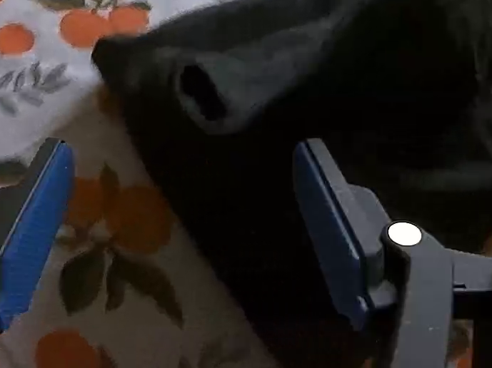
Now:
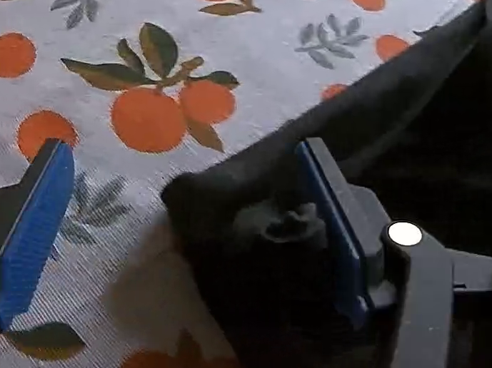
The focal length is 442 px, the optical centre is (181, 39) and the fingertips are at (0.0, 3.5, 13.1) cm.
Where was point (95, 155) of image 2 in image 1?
[47, 50]
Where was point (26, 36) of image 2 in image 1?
out of view
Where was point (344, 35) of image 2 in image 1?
out of view
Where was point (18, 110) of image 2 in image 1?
out of view
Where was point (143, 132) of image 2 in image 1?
[81, 36]
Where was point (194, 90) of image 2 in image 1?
[119, 12]
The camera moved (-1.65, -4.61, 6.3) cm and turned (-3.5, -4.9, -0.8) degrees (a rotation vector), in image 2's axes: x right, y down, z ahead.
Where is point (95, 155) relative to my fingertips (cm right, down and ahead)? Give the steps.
Same point in image 1: (47, 50)
Lens distortion: small
Without the rotation = (47, 50) rotated by (3.5, 4.9, 0.8) degrees = (87, 21)
Parallax in y = 21 - 155 = -134 px
Pixels from centre = 21 - 39 = -18 px
Depth = (focal length * move down - pixels from centre * move ahead) / parallax = (442 * (-4.61) - (-18) * 6.3) / (-134) = (-2037.62 - (-113.4)) / (-134) = -1924.22 / (-134) = 14.4 cm
Right of the camera: about -2.9 cm
Down from the camera: about 3.9 cm
Offset = (right, down, depth) - fingertips = (-2.9, 3.9, 14.4) - (0.0, 3.5, 13.1) = (-2.9, 0.4, 1.3) cm
Is that point where the fingertips would close? maybe
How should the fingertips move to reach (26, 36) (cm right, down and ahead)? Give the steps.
Same point in image 1: out of view, so can't triangulate
Depth by eye: about 16.7 cm
Right of the camera: about -6.1 cm
Down from the camera: about -0.1 cm
Offset = (right, down, depth) - fingertips = (-6.1, -0.1, 16.7) - (0.0, 3.5, 13.1) = (-6.1, -3.6, 3.6) cm
Is that point where the fingertips would close? no
